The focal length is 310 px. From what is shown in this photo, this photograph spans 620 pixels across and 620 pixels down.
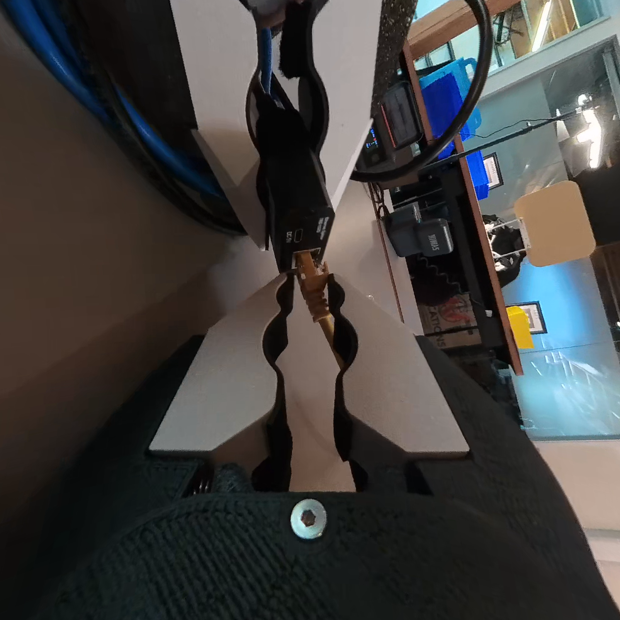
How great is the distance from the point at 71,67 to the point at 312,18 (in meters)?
0.077

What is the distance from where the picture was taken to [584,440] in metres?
3.134

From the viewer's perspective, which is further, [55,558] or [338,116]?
[338,116]

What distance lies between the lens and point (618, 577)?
3159 mm

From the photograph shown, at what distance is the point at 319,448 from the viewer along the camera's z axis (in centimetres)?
18.6

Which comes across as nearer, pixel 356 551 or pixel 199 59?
pixel 356 551

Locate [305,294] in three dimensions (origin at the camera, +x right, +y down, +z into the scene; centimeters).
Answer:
(-0.2, -0.7, 13.4)

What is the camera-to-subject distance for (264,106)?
0.142 m

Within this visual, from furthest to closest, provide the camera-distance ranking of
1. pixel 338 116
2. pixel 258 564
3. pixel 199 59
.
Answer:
1. pixel 338 116
2. pixel 199 59
3. pixel 258 564

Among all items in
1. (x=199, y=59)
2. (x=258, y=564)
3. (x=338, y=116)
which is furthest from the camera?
(x=338, y=116)

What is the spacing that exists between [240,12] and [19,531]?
0.149m

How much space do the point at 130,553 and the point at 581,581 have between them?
0.067m

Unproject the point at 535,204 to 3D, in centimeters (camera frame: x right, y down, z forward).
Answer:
(102.9, -48.6, 139.6)

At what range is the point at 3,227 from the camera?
0.257 ft

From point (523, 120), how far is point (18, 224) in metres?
4.268

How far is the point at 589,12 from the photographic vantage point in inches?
114.57

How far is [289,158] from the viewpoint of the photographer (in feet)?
0.393

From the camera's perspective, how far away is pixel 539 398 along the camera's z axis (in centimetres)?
337.1

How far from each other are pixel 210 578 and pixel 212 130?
12.6cm

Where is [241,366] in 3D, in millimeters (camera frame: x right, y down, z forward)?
(-19, 15, 85)

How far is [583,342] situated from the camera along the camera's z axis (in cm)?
315.5

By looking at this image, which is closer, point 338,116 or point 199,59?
point 199,59

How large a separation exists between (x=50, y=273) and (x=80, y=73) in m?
0.068
